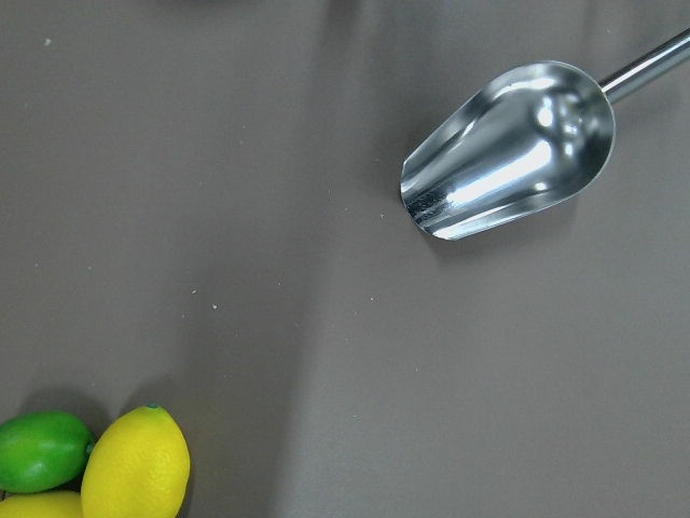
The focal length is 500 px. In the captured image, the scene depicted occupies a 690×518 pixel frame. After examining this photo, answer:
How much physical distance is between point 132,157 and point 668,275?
413mm

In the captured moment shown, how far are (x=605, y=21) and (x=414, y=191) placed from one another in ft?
0.650

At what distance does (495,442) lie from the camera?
0.365 m

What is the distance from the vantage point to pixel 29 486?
0.328 meters

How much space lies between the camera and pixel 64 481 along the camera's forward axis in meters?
0.339

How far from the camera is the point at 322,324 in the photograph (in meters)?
0.372

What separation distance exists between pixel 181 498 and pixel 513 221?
1.001 ft

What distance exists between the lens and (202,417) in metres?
0.371

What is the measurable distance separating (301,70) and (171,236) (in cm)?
16.1

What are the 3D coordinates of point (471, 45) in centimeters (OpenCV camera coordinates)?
(9.6, -16.2, 38.1)

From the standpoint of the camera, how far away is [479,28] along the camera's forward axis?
0.382 m

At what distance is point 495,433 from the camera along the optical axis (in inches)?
14.37

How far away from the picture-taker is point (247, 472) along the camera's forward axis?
1.207 feet

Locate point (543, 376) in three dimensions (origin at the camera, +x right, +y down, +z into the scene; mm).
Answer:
(145, 87, 366)

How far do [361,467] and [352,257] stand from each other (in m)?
0.155

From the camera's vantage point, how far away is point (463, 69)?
1.248 feet

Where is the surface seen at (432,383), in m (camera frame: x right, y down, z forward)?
(0.064, 0.093, 0.368)

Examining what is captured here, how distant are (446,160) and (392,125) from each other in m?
0.051
